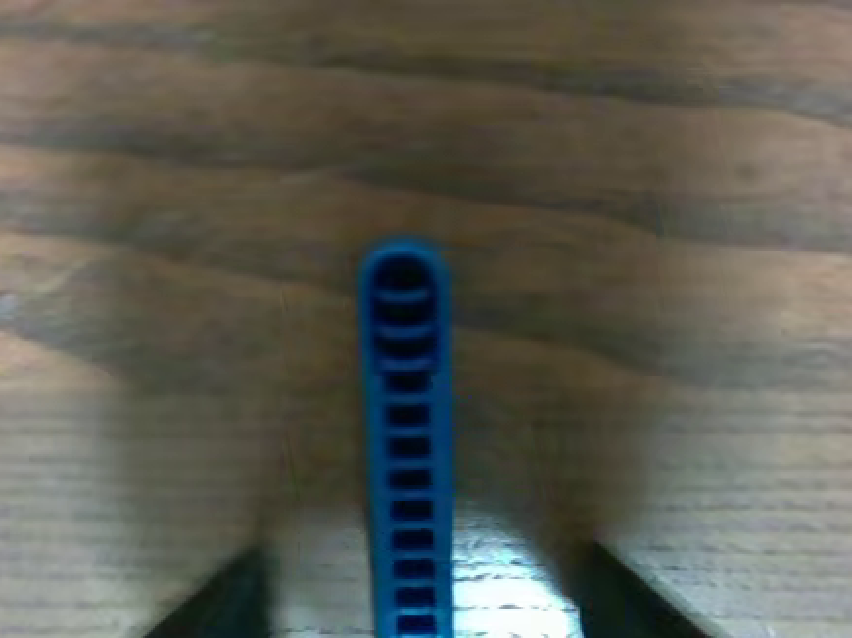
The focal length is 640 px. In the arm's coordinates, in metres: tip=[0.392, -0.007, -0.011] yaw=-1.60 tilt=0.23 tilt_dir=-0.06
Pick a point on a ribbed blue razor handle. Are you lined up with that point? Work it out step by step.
Ribbed blue razor handle: at (402, 286)
Going straight down, the gripper lands at: (402, 578)
Error right in the image ≈ 0.000 m
Error up in the image ≈ 0.044 m
Image right, in the arm's axes = (cos(yaw), sin(yaw)) = (cos(-1.60), sin(-1.60)) = (-0.029, -1.000)
Image up, in the arm's axes = (-sin(yaw), cos(yaw)) = (1.000, -0.029)
Move = error right × image right + error up × image up = 0.000 × (-0.029, -1.000) + 0.044 × (1.000, -0.029) = (0.044, -0.001) m
Goal = tip + move = (0.392, -0.007) + (0.044, -0.001) = (0.436, -0.008) m
Length of the move = √(0.044² + (-0.001)²) = 0.044 m
Lined up (within 0.02 m)? 0.044 ≥ 0.02, so no
